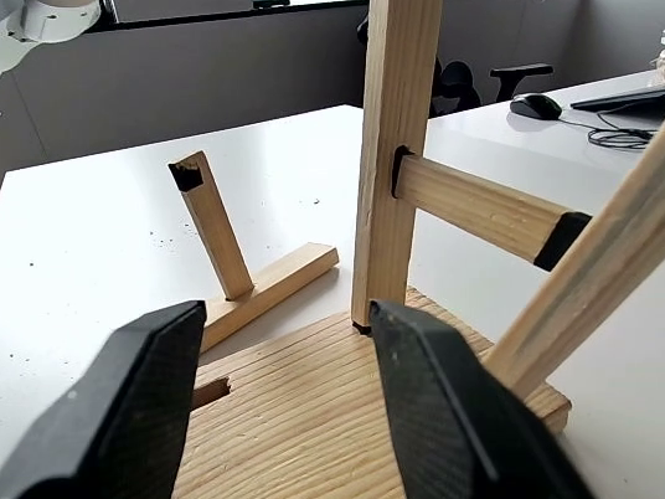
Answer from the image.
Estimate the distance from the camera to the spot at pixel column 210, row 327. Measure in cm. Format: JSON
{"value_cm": 28.1}
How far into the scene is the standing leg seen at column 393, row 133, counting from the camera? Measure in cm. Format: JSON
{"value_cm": 22.4}
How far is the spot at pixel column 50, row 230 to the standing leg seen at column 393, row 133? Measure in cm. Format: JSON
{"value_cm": 46.9}
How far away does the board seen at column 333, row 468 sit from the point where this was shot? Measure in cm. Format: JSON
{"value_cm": 17.4}
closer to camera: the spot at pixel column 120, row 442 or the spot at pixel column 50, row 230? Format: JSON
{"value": "spot at pixel column 120, row 442"}
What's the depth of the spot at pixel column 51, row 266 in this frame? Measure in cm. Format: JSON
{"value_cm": 39.3}
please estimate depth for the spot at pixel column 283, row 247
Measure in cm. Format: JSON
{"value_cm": 40.8}
